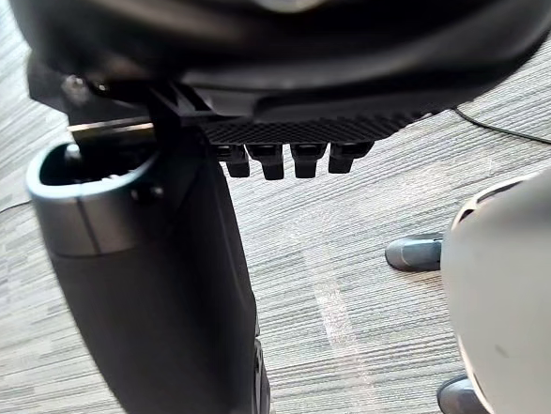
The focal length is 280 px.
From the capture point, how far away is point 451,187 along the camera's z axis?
1.676 ft

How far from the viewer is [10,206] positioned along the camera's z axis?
1.012m

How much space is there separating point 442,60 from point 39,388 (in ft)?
4.097

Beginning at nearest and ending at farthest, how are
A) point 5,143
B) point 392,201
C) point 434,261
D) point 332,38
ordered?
1. point 332,38
2. point 434,261
3. point 392,201
4. point 5,143

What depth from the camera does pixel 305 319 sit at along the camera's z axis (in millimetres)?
577

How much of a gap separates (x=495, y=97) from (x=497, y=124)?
5.0 cm

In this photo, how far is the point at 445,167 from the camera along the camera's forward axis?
20.46 inches

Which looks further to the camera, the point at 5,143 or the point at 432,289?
the point at 5,143

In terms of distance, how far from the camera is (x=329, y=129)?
0.237 ft

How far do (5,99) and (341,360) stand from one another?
154.8cm

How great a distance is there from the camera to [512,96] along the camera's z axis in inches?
19.40

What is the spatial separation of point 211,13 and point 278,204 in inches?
23.43

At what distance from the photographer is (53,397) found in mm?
820

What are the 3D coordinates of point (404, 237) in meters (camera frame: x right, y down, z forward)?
(0.242, 0.057, 0.526)

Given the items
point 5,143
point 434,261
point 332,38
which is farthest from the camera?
point 5,143

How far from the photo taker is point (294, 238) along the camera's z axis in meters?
0.608

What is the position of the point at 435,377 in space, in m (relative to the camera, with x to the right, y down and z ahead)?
(0.280, 0.299, 0.485)

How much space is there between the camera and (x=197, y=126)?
0.203 ft

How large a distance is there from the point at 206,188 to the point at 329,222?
54.1 centimetres

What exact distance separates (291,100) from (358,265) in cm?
54.5

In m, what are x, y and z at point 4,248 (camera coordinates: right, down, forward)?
(-0.971, 0.148, 0.994)

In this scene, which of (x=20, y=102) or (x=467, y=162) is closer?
(x=467, y=162)

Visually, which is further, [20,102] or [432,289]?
[20,102]
